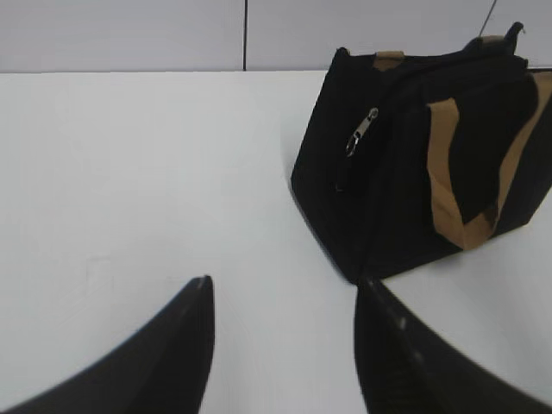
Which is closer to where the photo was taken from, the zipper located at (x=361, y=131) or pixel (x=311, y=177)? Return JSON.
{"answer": "zipper located at (x=361, y=131)"}
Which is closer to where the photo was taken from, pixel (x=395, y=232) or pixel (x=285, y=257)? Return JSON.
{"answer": "pixel (x=395, y=232)"}
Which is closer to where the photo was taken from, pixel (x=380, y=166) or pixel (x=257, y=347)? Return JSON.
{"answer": "pixel (x=380, y=166)"}
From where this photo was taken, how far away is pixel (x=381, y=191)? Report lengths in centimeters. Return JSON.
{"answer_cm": 33.1}
